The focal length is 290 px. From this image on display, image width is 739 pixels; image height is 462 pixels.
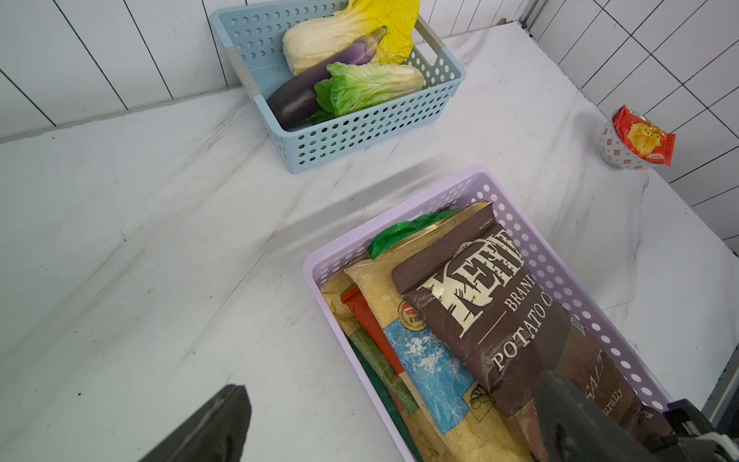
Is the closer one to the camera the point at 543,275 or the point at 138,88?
the point at 543,275

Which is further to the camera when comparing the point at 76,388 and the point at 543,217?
the point at 543,217

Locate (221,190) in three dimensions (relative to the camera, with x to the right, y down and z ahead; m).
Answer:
(-0.183, -0.046, 0.361)

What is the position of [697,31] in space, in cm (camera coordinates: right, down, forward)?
(56.4, -32.3, 48.1)

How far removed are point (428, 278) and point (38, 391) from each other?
1.163ft

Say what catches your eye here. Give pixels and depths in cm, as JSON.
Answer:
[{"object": "dark brown Kettle bag", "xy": [483, 311], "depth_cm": 23.8}, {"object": "red snack packet", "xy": [643, 138], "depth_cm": 50.0}, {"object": "lilac basket", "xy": [318, 267], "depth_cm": 27.5}, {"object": "green bag", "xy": [408, 231], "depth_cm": 32.2}]

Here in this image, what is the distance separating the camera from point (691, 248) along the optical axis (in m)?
0.490

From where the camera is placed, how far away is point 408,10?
404mm

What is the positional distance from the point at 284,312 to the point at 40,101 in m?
0.362

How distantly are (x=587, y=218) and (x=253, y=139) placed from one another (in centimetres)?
53.5

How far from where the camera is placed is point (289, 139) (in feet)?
1.066

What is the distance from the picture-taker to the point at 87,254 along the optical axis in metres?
0.303

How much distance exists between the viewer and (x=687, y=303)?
0.440m

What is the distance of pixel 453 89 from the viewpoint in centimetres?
42.5

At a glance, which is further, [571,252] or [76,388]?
[571,252]

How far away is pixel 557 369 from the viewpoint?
0.756 ft

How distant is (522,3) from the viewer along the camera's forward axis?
0.657 meters

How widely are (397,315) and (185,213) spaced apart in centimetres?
27.0
